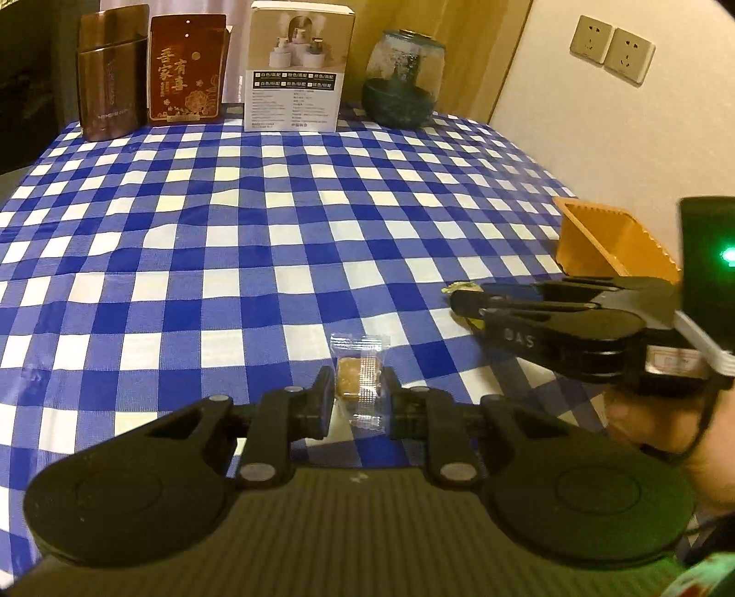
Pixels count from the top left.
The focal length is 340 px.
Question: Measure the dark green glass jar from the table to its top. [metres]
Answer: approx. 0.153 m

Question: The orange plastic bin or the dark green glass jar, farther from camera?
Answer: the dark green glass jar

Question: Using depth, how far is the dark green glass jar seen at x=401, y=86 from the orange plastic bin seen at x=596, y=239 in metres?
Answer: approx. 0.366 m

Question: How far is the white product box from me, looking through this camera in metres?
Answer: approx. 0.356 m

